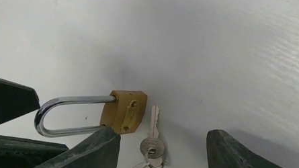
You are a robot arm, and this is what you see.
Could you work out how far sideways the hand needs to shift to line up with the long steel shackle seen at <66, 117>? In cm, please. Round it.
9 cm left
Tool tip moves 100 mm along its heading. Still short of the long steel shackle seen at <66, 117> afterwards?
no
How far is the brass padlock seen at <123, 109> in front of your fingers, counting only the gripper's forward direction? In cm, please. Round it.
3 cm
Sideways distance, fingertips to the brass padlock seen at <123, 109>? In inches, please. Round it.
1 in left
